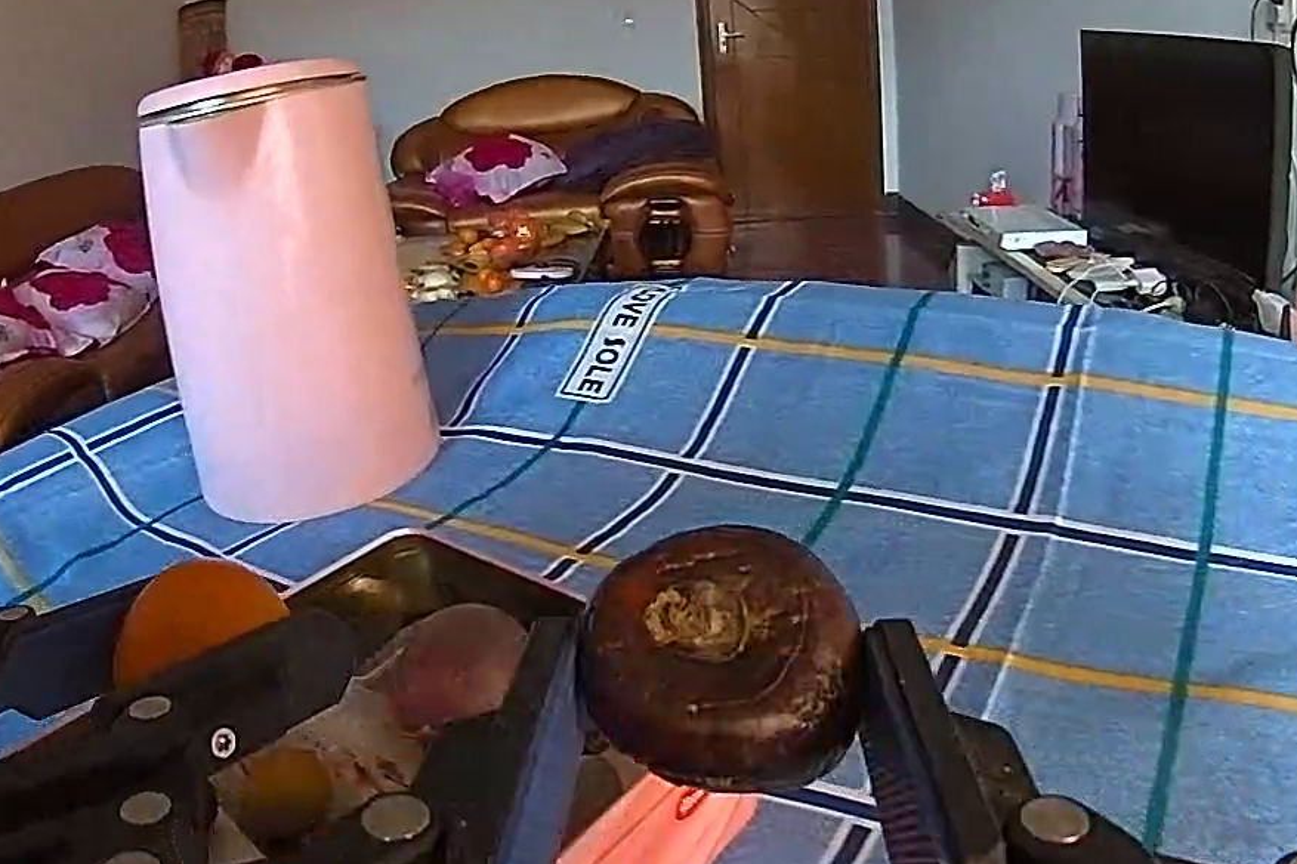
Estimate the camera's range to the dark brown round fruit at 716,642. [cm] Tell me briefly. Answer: In this image, the depth of the dark brown round fruit at 716,642 is roughly 11.1cm.
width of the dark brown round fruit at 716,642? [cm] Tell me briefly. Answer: To grasp the dark brown round fruit at 716,642, the gripper must open about 3.5cm.
